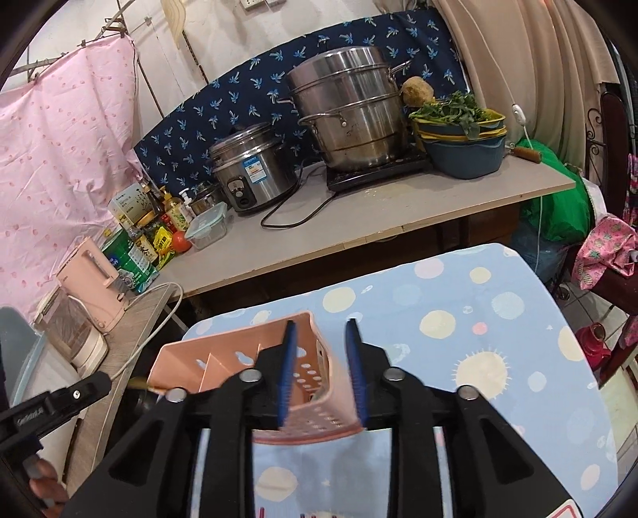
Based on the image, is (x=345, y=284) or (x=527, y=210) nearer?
(x=345, y=284)

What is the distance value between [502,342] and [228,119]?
105.5 centimetres

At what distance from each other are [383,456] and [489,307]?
222mm

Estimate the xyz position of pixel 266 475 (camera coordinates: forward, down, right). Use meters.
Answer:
(0.204, 0.239, -0.063)

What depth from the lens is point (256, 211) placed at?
773 mm

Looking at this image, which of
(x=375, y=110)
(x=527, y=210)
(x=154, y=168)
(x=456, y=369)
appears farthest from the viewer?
(x=154, y=168)

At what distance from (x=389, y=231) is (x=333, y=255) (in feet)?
0.50

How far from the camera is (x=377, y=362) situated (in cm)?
8.6

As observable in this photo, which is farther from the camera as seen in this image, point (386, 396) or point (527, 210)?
point (527, 210)

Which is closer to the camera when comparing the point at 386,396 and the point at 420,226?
the point at 386,396

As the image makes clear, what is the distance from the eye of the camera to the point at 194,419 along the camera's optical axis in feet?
0.20

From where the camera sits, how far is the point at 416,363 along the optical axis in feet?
0.84

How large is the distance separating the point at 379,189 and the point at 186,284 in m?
0.54

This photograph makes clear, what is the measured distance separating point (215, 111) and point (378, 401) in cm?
105.4

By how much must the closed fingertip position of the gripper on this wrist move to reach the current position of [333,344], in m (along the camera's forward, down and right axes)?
(0.197, 0.069, 0.015)

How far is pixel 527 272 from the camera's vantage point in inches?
10.72

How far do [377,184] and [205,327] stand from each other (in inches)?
21.18

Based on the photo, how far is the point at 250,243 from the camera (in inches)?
23.61

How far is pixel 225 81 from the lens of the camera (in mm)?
689

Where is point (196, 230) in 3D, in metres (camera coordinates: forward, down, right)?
(0.670, -0.111, -0.374)

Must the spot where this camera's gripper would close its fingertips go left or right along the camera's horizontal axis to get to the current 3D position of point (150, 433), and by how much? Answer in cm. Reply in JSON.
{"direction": "left", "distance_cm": 5.0}

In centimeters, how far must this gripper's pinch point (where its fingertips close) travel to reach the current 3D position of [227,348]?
13.3

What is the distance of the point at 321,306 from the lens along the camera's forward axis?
39.3 centimetres

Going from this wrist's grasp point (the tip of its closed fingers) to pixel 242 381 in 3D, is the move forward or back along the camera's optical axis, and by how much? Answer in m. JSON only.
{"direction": "back", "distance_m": 0.057}

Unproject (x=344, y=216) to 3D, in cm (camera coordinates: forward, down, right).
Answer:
(52.9, -11.2, 5.1)

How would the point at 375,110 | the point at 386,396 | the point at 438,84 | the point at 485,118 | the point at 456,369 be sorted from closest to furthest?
the point at 386,396 < the point at 456,369 < the point at 485,118 < the point at 375,110 < the point at 438,84

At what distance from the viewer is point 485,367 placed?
0.21 m
